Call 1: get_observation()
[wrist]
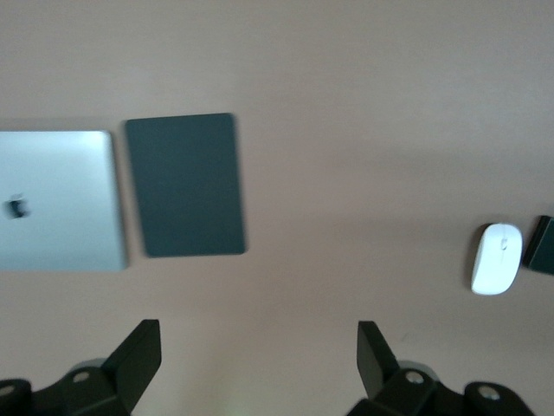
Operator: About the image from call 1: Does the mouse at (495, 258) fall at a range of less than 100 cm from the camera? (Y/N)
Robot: Y
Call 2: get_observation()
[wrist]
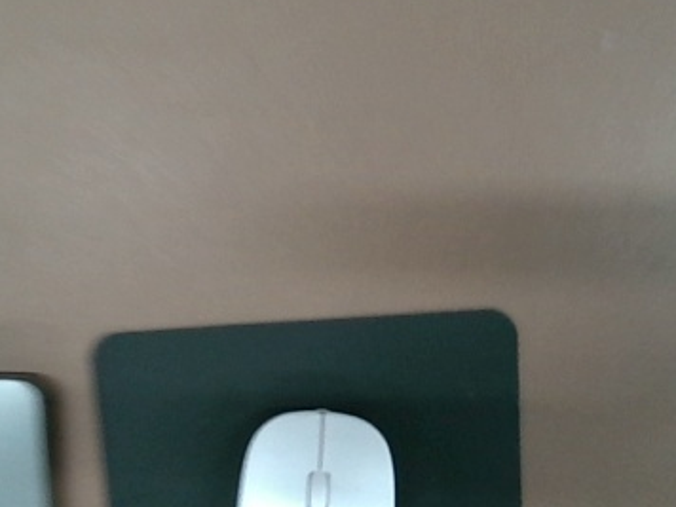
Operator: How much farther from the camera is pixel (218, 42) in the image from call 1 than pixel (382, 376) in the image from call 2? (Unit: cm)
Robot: 16.2
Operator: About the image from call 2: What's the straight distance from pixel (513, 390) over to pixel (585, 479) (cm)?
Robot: 4.7
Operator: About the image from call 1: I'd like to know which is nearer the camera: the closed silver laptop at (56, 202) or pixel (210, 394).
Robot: closed silver laptop at (56, 202)
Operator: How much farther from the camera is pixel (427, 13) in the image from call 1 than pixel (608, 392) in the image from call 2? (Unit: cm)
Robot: 14.5
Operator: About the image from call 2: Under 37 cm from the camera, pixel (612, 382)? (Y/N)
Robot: Y
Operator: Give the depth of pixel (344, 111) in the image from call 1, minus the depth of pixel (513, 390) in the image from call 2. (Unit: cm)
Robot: 17.9
